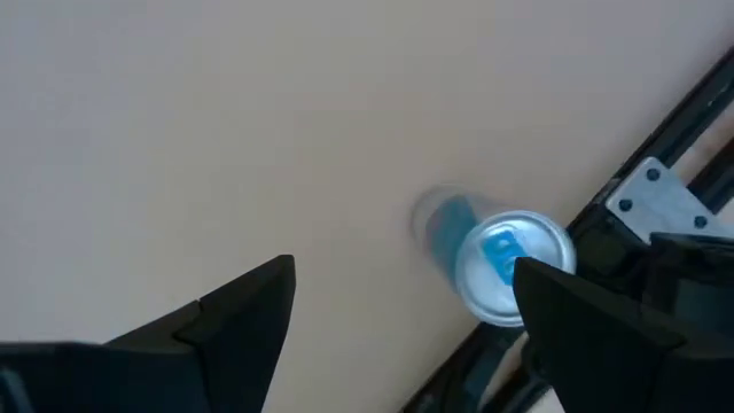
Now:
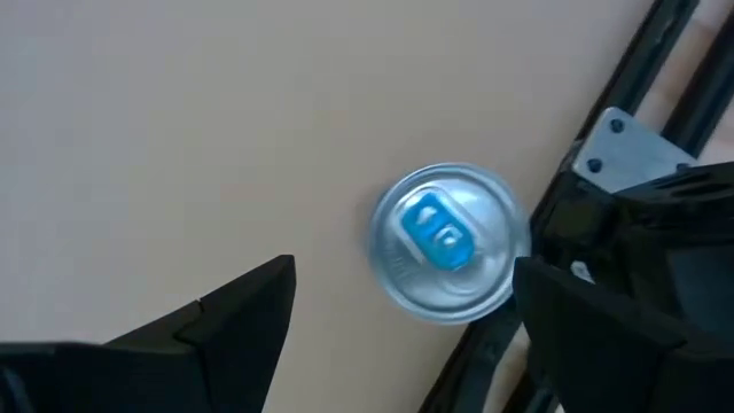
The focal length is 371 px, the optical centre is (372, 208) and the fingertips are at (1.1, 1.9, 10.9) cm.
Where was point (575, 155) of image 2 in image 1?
[610, 192]
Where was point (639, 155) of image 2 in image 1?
[666, 203]
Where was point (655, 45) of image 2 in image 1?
[706, 107]
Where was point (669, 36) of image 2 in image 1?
[720, 101]
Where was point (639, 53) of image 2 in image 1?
[689, 111]
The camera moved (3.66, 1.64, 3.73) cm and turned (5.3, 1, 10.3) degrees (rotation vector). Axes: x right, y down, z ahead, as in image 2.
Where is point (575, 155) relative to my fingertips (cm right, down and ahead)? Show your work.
Match in image 1: (610, 192)
Lens distortion: small
Without the rotation = (610, 192) rotated by (-5.3, -1, -10.3) degrees = (596, 185)
Parallax in y = 185 - 155 = 30 px
Pixels from centre = 185 - 208 = -23 px
Depth = (focal length · move down - pixels from centre · move ahead) / parallax = (371 · 1.64 - (-23) · 3.73) / 30 = (608.44 - (-85.79)) / 30 = 694.23 / 30 = 23.1 cm
Right of the camera = (x - centre x) · depth / focal length = (575 - 372) · 23.1 / 371 = 12.6 cm
Down from the camera = (y - centre y) · depth / focal length = (155 - 208) · 23.1 / 371 = -3.3 cm
From the fingertips = (right, down, depth) - fingertips = (12.6, -3.3, 23.1) - (1.1, 1.9, 10.9) = (11.5, -5.2, 12.2) cm
If I closed now, would that point be between the fingertips? no
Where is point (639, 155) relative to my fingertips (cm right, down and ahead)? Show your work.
Match in image 1: (666, 203)
Lens distortion: small
Without the rotation = (666, 203) rotated by (-5.3, -1, -10.3) degrees = (652, 186)
Parallax in y = 186 - 155 = 31 px
Pixels from centre = 186 - 208 = -22 px
Depth = (focal length · move down - pixels from centre · move ahead) / parallax = (371 · 1.64 - (-22) · 3.73) / 31 = (608.44 - (-82.06)) / 31 = 690.5 / 31 = 22.3 cm
Right of the camera ≈ 16.3 cm
Down from the camera ≈ -3.2 cm
From the fingertips = (right, down, depth) - fingertips = (16.3, -3.2, 22.3) - (1.1, 1.9, 10.9) = (15.2, -5.1, 11.4) cm
If I closed now, would that point be between the fingertips? no
